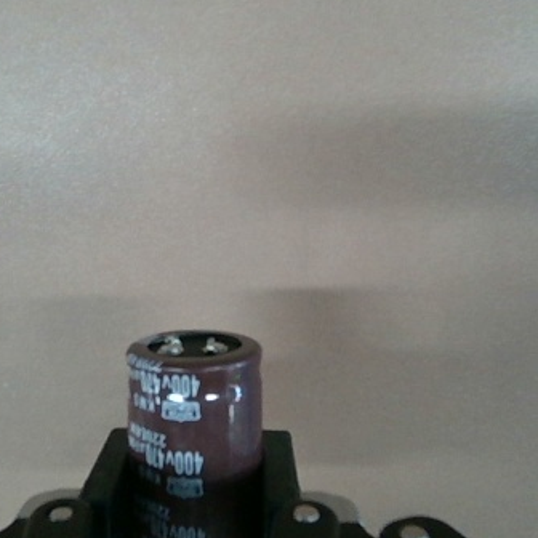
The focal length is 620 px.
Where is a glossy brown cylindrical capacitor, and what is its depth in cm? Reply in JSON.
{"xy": [194, 380], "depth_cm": 12.9}
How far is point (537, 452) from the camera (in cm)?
21.2
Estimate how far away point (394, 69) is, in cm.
19.3
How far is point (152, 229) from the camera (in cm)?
20.9
